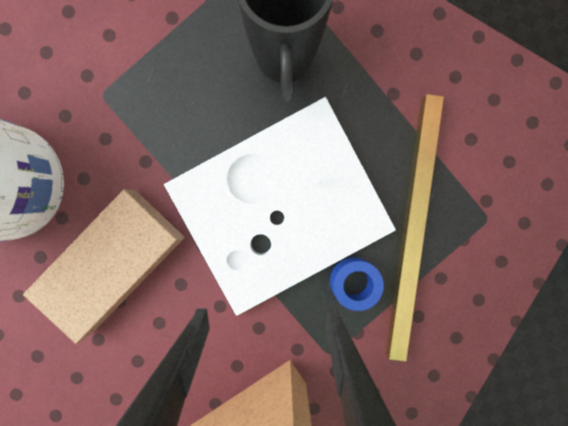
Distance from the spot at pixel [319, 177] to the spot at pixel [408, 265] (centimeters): 13.7
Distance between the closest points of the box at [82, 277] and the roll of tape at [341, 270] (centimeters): 16.9
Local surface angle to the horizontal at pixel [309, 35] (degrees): 89
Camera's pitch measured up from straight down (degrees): 2
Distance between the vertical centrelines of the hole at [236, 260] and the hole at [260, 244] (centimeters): 3.1
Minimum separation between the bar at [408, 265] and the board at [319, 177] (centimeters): 1.4
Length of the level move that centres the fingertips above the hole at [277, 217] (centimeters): 5.0
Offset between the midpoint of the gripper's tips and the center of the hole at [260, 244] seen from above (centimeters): 2.6
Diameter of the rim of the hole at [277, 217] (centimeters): 1.7
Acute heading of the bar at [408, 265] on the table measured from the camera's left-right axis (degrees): 83
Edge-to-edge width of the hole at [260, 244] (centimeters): 2.4
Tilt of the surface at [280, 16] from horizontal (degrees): 83
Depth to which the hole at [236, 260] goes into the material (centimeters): 0.7
